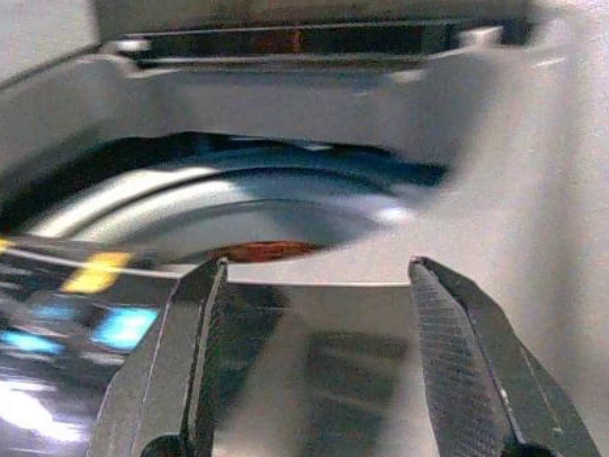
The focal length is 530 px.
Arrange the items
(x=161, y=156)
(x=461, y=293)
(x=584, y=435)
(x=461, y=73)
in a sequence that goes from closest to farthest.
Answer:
1. (x=584, y=435)
2. (x=461, y=293)
3. (x=461, y=73)
4. (x=161, y=156)

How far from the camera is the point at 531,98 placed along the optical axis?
28.7 cm

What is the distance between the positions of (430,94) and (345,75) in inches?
2.92

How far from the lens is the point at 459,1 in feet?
1.260

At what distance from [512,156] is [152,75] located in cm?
38.6

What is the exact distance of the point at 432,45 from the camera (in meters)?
0.396

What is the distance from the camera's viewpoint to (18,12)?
2.025ft

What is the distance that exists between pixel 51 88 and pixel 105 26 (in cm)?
9.8

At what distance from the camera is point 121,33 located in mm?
540

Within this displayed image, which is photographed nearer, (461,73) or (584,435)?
(584,435)

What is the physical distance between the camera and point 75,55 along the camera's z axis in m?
0.530

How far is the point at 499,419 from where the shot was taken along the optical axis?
0.073 m

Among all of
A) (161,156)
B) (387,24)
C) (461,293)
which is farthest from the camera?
(161,156)

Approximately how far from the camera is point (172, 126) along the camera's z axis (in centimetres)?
53.6

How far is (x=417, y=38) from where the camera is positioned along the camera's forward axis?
399 millimetres

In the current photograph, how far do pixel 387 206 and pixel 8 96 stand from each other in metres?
0.363

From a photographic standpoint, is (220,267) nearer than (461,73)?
Yes

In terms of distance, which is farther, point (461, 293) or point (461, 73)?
point (461, 73)

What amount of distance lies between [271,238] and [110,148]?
0.201 metres

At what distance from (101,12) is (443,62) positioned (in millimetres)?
374

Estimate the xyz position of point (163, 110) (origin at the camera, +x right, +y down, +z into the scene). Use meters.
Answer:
(-0.144, -0.120, 0.527)

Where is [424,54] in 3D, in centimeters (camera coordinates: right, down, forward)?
(9.0, -13.0, 39.9)

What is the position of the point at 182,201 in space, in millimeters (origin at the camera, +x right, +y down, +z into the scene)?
(-132, -30, 567)
